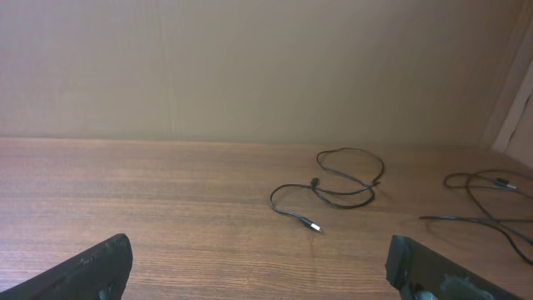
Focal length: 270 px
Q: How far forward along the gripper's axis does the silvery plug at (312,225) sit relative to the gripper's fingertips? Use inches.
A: ~8.9 in
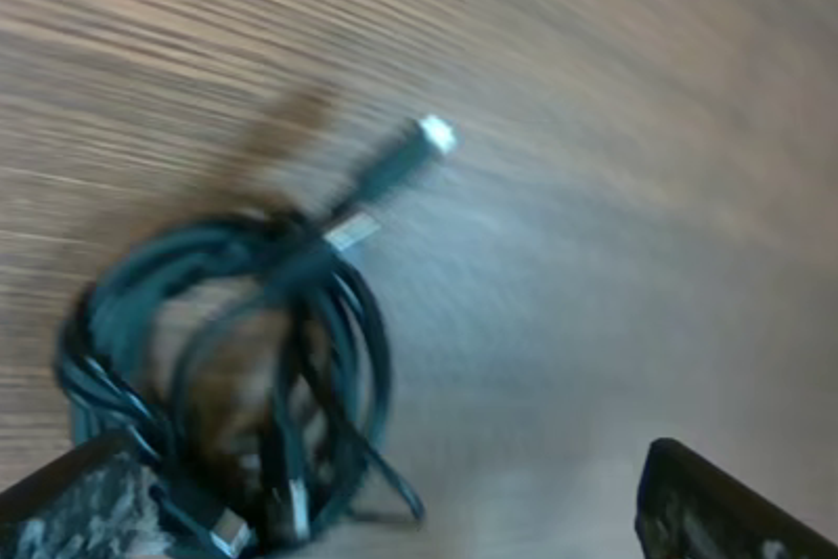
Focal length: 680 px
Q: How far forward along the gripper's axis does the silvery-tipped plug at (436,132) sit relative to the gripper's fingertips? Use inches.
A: ~4.5 in
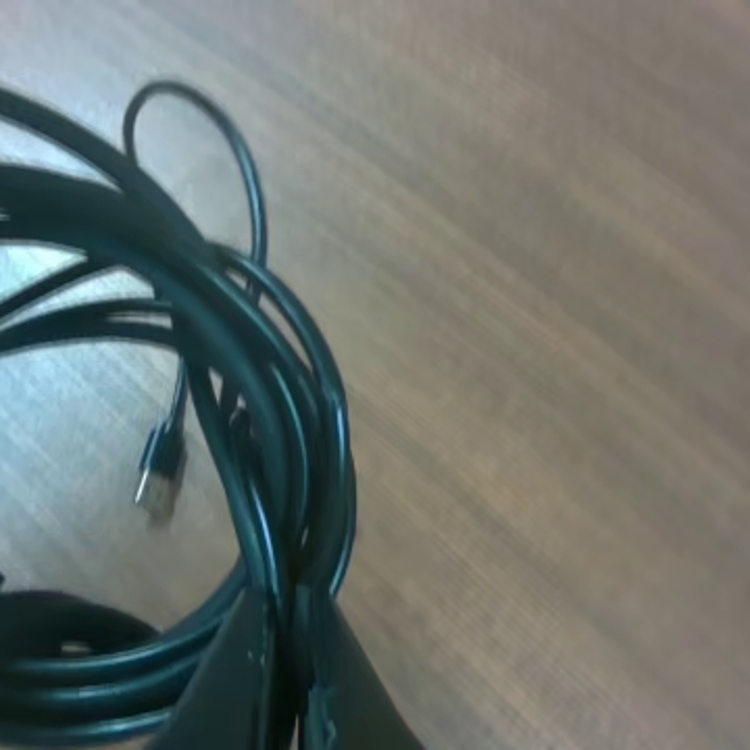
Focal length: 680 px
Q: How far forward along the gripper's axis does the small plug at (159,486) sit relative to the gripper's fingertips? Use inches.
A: ~5.8 in
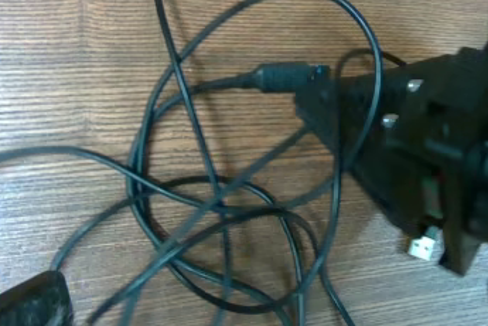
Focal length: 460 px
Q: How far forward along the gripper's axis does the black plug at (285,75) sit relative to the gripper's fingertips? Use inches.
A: ~6.2 in
